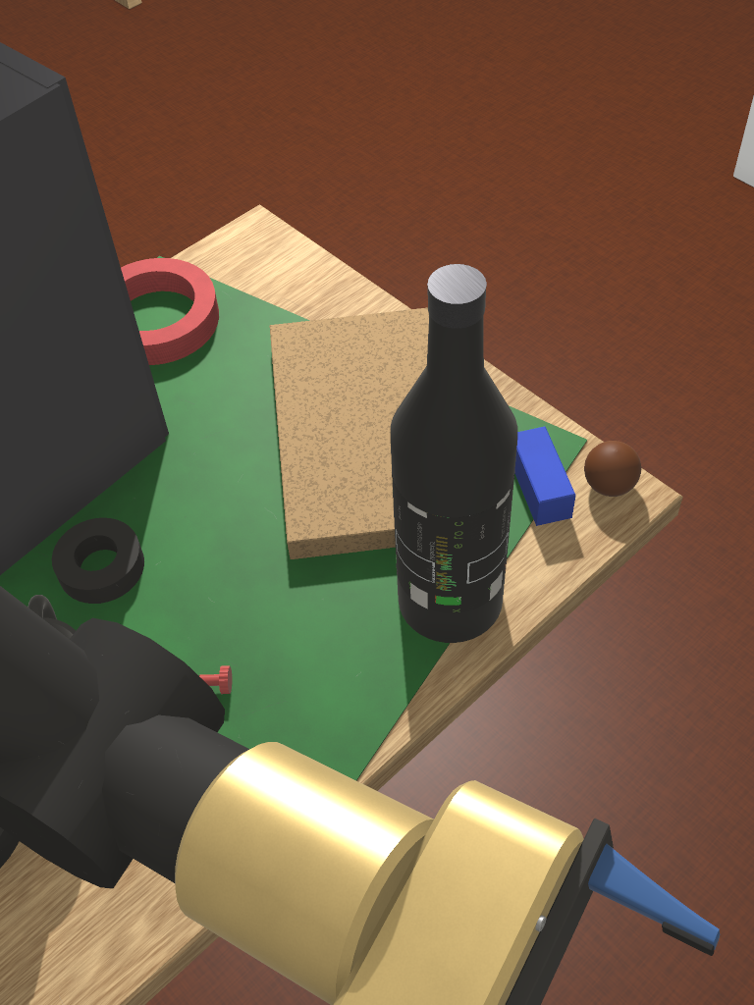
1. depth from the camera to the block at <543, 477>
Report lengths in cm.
About 83.7 centimetres.
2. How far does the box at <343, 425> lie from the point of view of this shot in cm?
About 88.5 centimetres.
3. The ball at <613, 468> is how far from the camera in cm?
About 83.2 centimetres.
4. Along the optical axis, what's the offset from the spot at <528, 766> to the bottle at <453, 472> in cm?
About -101.8 centimetres.
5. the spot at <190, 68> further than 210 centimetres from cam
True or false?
True.
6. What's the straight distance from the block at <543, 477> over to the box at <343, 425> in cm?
About 16.5 centimetres.
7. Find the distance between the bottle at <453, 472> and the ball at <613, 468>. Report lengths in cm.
About 23.4 centimetres.
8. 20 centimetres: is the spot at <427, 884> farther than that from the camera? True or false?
True.
